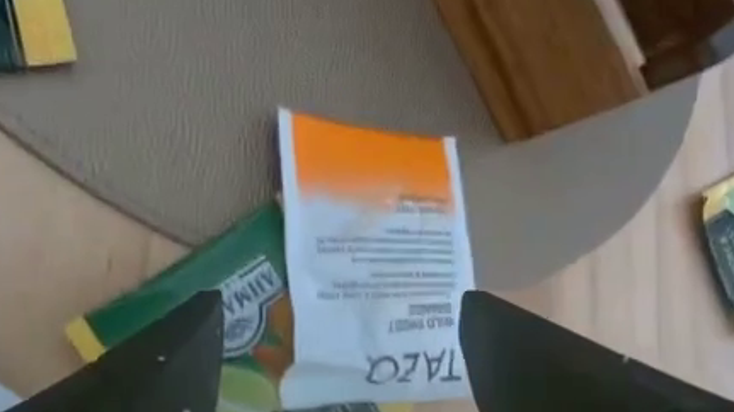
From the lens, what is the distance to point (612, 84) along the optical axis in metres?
0.173

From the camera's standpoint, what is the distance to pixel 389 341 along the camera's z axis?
15.3cm

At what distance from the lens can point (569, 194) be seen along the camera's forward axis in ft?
0.692

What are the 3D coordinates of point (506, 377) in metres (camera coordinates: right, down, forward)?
(0.022, 0.028, 0.091)

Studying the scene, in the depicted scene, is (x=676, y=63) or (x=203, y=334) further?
(x=676, y=63)

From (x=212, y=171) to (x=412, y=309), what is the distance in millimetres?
68

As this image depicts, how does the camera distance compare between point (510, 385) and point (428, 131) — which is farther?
point (428, 131)

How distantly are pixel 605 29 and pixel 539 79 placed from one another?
0.026 meters

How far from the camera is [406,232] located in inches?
6.25

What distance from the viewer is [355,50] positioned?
0.558 ft

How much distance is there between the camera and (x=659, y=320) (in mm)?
229

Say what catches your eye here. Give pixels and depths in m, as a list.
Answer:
- yellow-green packet (252, 378): 0.132 m

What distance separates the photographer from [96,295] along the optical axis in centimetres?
11.9

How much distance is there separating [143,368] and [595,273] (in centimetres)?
18.3

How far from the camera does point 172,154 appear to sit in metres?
0.133

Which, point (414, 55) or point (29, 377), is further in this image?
point (414, 55)

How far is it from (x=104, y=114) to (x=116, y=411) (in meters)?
0.089

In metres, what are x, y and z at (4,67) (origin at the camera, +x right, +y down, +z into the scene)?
(-0.079, -0.030, 0.111)
